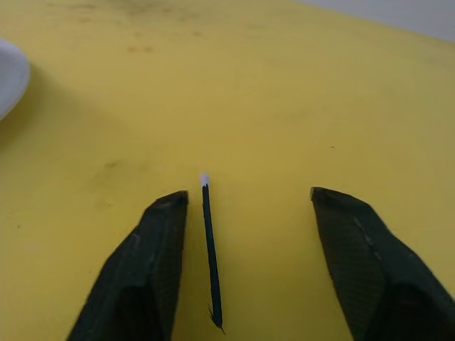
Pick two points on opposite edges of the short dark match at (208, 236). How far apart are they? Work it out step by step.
Actual span ≈ 5.6 cm
Opposite edges: (202, 173), (217, 327)
Apparent span = √((217 − 202)² + (327 − 173)²) = 155 px
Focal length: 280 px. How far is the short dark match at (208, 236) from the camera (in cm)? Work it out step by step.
Depth = focal length × actual span / apparent span = 280 × 5.6 / 155 = 10.1 cm
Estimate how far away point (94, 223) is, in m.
0.10
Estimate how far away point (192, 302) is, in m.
0.08
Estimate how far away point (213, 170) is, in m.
0.12
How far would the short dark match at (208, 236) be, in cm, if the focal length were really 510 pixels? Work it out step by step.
Depth = focal length × actual span / apparent span = 510 × 5.6 / 155 = 18.4 cm
